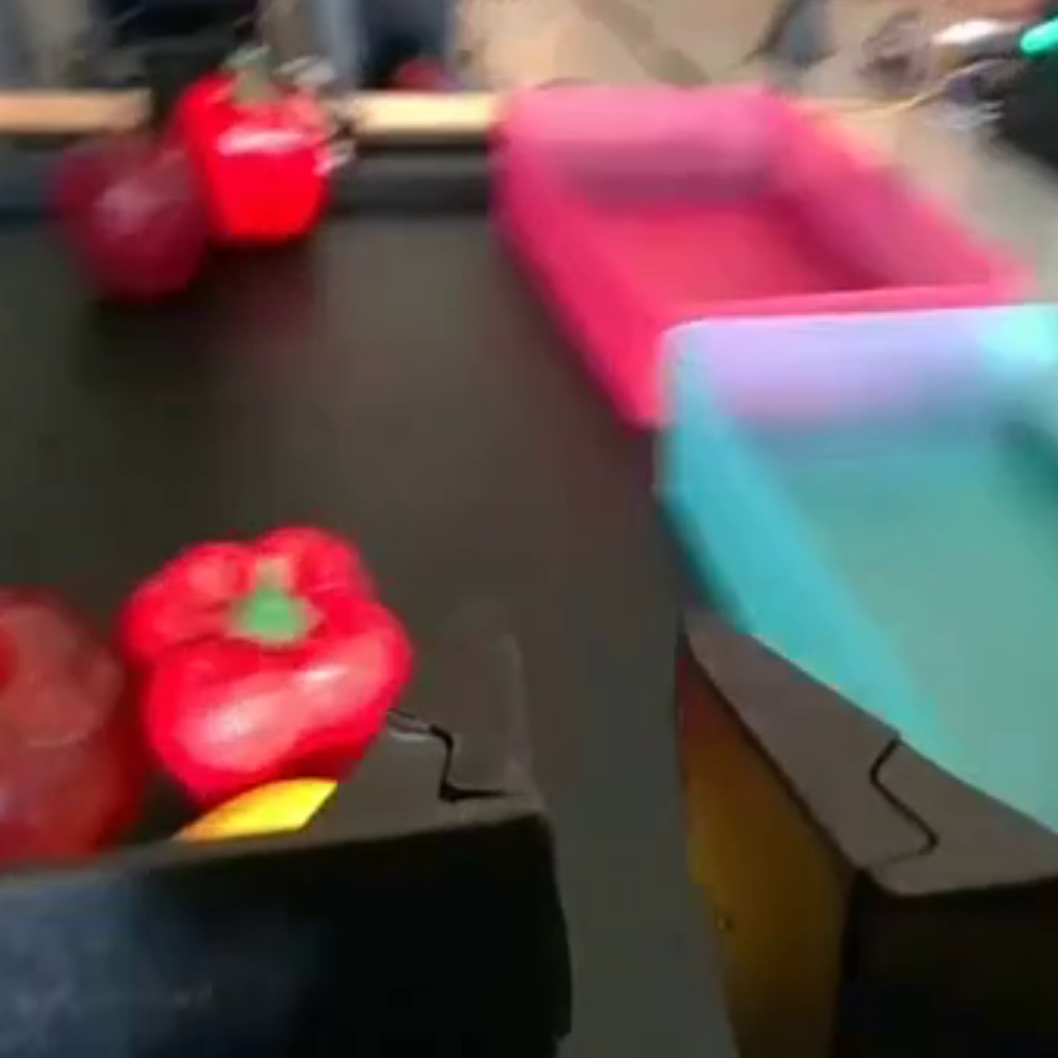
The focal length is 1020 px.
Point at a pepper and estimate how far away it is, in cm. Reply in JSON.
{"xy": [263, 653], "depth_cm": 24.7}
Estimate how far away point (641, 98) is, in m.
0.602
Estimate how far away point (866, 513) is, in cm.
41.6
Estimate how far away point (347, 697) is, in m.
0.246
